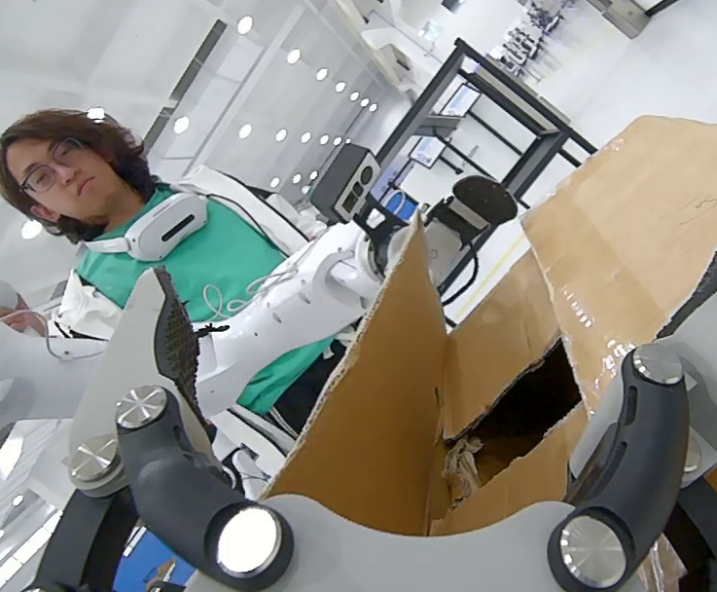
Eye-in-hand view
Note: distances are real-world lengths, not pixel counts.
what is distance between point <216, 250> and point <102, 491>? approx. 34.1 inches
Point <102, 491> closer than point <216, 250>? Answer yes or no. yes
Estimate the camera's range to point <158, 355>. approx. 4.2 inches
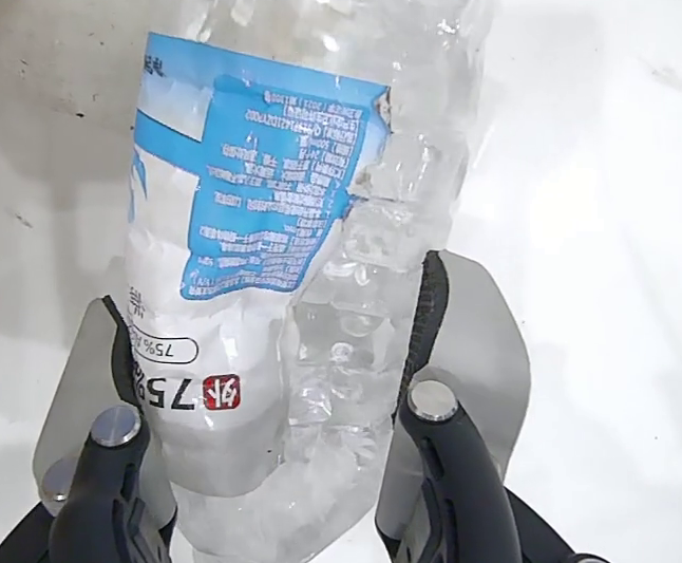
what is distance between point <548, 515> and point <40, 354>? approx. 7.2 inches
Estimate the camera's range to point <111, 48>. approx. 5.7 inches
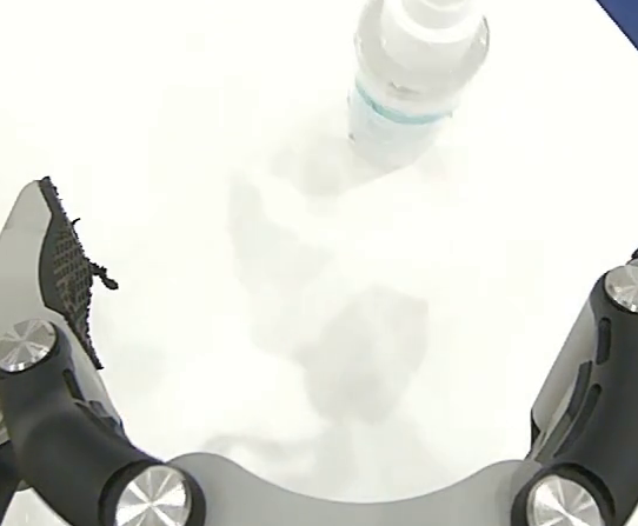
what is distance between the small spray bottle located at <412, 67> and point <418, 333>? approx. 4.9 inches
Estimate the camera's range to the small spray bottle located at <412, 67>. approx. 6.0 inches
